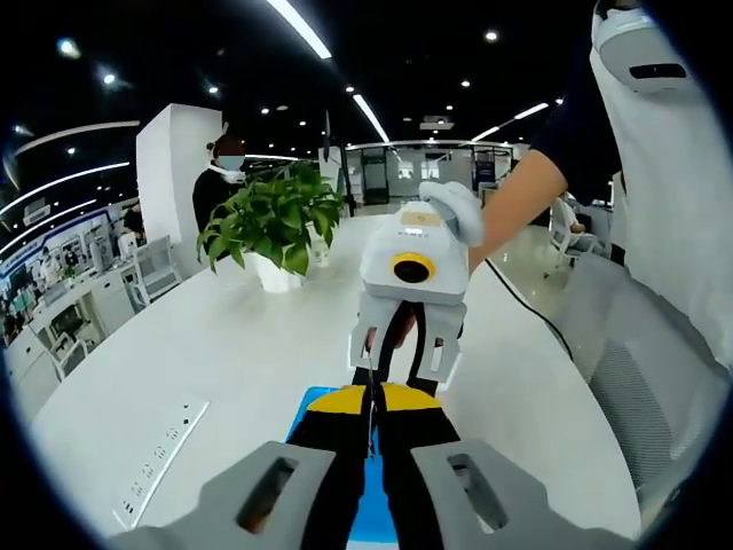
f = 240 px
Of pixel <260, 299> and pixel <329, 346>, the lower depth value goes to pixel <329, 346>.
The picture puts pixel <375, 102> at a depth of 146.8 inches.
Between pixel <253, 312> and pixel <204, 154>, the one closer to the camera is pixel <253, 312>.
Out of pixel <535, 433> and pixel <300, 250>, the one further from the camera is pixel <300, 250>.
